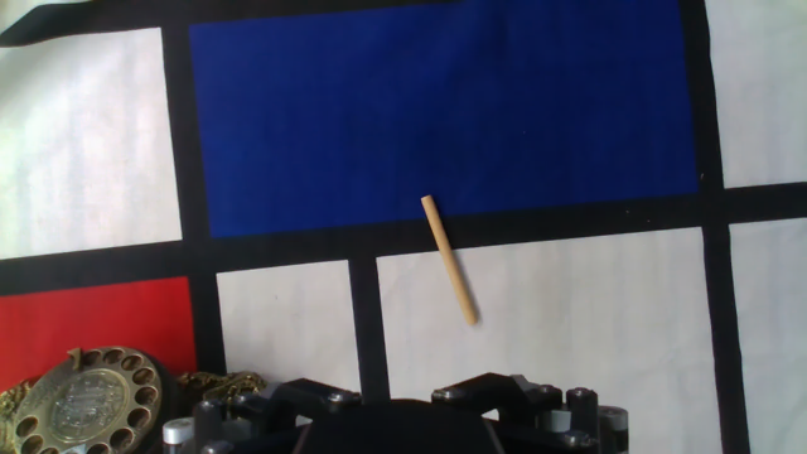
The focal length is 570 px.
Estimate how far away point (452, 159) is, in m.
0.424
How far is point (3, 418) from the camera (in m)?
0.355
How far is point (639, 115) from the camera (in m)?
0.428
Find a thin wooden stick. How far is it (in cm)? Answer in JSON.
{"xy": [448, 257], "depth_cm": 42.0}
